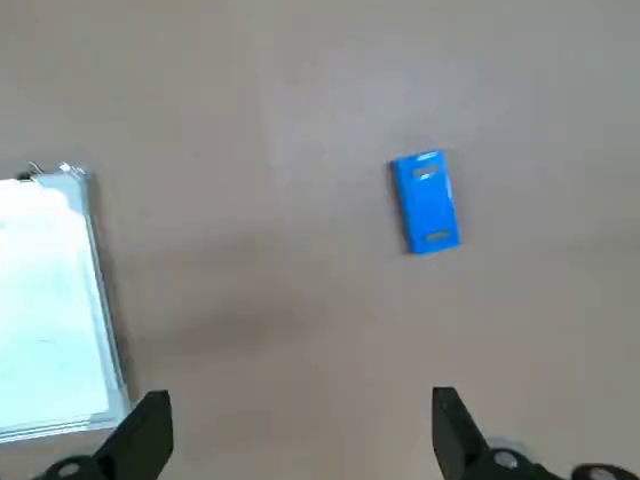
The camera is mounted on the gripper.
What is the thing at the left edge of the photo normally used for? It looks like a clipboard, which is used to hold papers and give a firm surface to write on.
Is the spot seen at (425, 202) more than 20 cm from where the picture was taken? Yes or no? Yes.
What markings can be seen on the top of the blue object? It has a small, dull brownish-grey slot-like patch near each end.
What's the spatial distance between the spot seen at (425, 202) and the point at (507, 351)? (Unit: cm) Approximately 22.0 cm.
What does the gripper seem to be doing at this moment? Its black fingers are open and holding nothing, perhaps about to reach for something on the surface.
